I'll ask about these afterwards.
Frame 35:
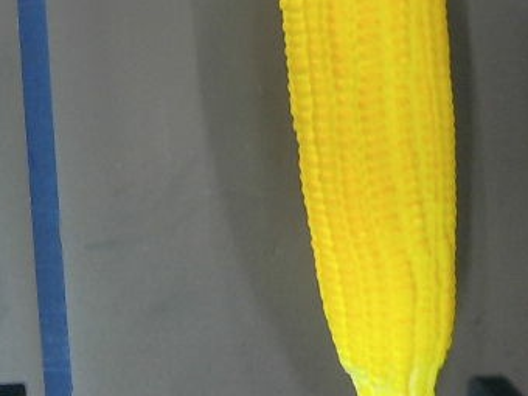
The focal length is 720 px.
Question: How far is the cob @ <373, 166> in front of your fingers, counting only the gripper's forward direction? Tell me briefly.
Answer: The cob @ <373, 166>: 6.2 centimetres.

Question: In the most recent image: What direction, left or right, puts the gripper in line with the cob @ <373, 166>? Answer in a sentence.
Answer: For the cob @ <373, 166>, it's right.

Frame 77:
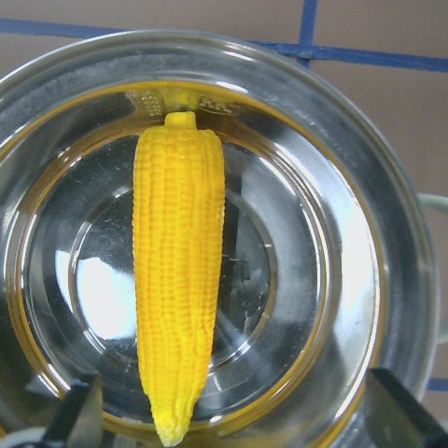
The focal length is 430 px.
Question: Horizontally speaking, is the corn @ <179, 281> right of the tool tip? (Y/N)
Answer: N

